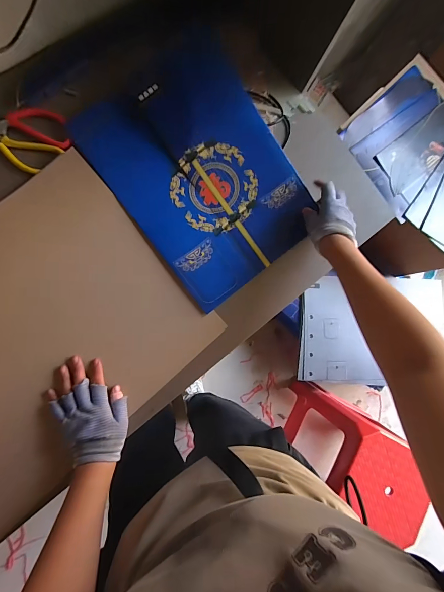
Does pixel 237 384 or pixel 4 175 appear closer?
pixel 4 175

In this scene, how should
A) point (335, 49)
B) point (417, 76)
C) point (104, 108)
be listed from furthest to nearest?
1. point (335, 49)
2. point (417, 76)
3. point (104, 108)

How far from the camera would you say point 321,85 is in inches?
54.61

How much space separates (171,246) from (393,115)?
90.3 centimetres

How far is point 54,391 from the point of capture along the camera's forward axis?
473 mm

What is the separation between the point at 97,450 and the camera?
44.2 cm

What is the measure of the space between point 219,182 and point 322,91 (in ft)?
4.055

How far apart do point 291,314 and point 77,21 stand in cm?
94.8

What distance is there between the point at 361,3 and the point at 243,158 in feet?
4.027

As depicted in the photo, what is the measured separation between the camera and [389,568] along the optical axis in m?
0.178

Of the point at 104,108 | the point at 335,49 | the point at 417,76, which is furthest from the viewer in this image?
the point at 335,49

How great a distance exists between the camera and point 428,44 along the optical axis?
1084 millimetres

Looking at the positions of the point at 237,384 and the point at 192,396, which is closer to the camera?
the point at 192,396

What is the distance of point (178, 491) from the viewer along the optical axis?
1.240ft

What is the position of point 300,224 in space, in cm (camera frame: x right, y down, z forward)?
(14.3, -12.9, 55.2)

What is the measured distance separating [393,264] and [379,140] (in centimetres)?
41.3

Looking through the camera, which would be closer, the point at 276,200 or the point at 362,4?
the point at 276,200

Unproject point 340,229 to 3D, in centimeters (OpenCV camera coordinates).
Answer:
(18.4, -10.3, 47.3)

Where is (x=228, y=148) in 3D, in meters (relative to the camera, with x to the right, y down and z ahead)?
(0.012, -0.255, 0.526)

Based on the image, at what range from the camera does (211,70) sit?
1.647 feet

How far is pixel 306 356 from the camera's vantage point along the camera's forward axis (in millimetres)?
1102

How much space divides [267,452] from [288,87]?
65.2 centimetres

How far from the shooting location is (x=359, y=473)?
85.0 centimetres
